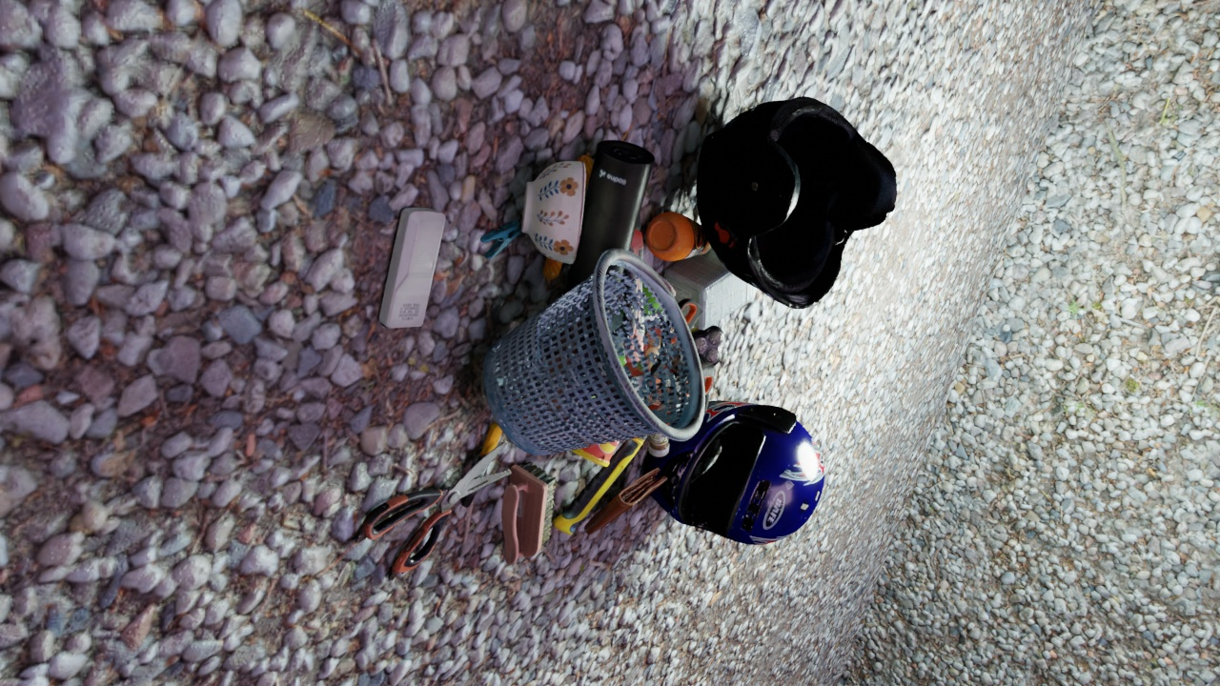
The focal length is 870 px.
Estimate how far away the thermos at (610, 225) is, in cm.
105.8
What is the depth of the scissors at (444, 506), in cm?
107.0
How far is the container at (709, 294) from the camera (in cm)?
129.3
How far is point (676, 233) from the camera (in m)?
1.192
